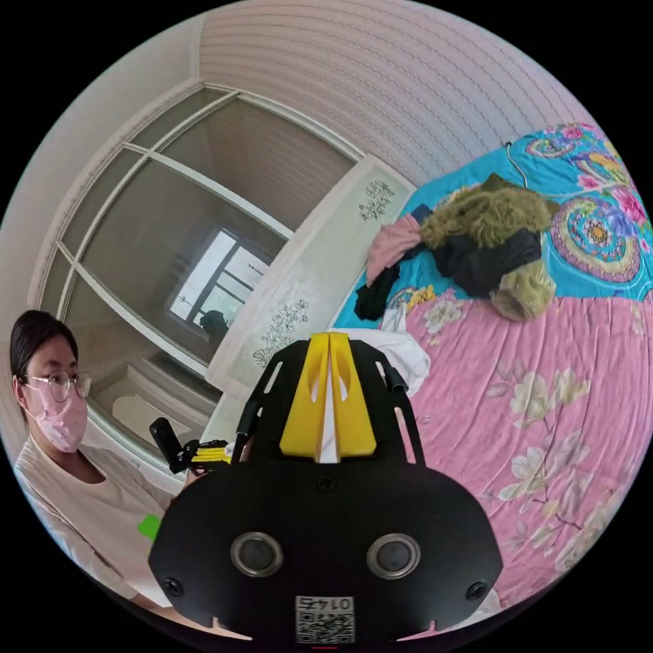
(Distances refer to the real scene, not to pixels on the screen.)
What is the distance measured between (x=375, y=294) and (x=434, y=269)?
0.262m

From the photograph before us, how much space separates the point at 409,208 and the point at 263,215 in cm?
90.4

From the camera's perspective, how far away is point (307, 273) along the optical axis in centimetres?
97.8

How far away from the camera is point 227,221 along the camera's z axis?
3.095 feet

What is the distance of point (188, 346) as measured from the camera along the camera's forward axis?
0.955 meters

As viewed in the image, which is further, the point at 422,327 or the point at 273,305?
the point at 273,305

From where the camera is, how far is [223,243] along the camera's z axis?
37.81 inches

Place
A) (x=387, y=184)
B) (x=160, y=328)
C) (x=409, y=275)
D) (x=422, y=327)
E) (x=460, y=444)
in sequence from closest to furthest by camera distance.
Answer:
(x=460, y=444), (x=422, y=327), (x=409, y=275), (x=160, y=328), (x=387, y=184)

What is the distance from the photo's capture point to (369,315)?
81.4 centimetres

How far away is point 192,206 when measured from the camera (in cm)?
85.9

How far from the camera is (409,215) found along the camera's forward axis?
736 mm

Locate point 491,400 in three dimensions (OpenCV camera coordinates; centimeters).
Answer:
(30.5, 12.1, 25.8)

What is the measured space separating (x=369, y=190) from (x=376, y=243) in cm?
54.9

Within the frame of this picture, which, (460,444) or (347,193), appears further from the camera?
(347,193)

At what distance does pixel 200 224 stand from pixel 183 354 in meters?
0.779

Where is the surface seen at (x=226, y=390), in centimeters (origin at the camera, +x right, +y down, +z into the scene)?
(-52.5, 30.6, 92.4)

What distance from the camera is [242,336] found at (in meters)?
0.930

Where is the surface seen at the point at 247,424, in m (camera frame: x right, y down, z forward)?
(-0.029, 0.035, 0.066)

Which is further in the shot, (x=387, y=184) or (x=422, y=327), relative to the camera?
(x=387, y=184)

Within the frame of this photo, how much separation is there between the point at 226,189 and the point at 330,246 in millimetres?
746

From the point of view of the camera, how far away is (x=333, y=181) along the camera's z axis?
107.1cm

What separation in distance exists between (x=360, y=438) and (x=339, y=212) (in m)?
1.196

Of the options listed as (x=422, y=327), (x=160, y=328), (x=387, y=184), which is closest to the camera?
(x=422, y=327)
